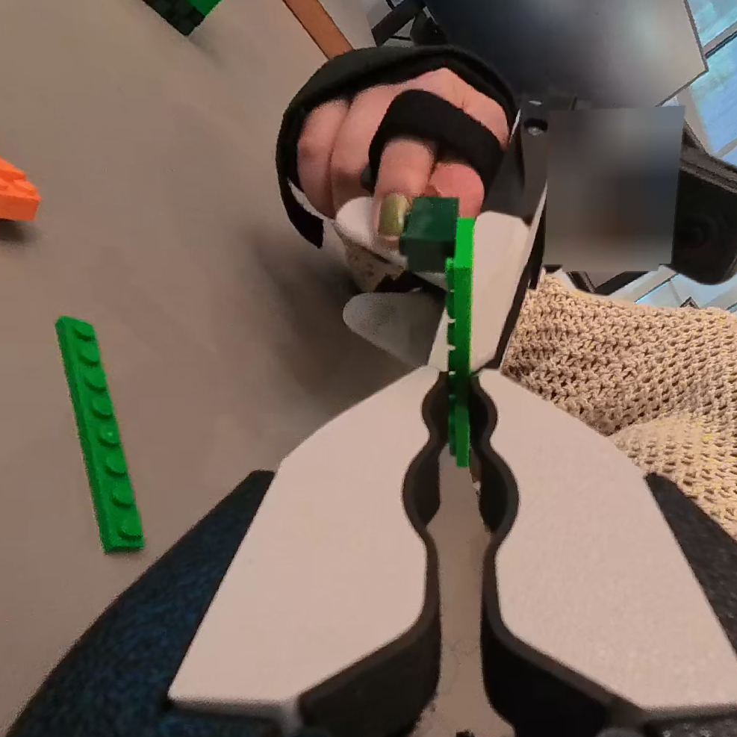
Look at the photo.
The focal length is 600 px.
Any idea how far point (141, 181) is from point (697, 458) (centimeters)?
28.2 centimeters.
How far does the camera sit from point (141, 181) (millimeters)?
250 millimeters.
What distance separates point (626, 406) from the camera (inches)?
15.0 inches.
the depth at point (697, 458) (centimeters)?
28.6 centimeters.
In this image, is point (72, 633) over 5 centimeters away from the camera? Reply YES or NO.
YES.
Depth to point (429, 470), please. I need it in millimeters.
100 millimeters.
